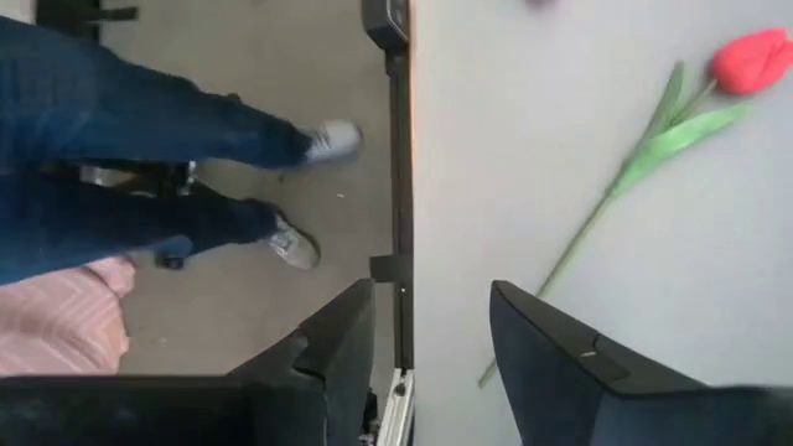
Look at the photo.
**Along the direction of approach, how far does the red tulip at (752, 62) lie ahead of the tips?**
7.1 inches

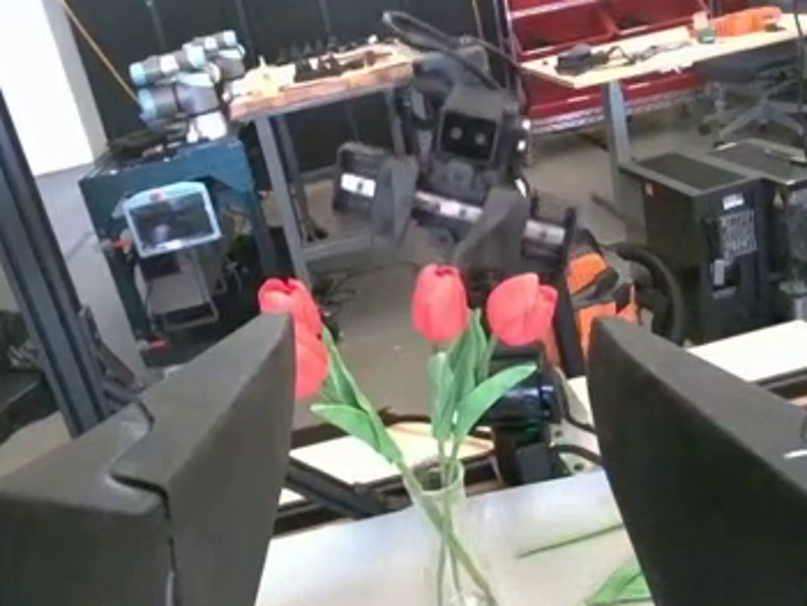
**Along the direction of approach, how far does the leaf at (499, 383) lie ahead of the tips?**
13.3 inches

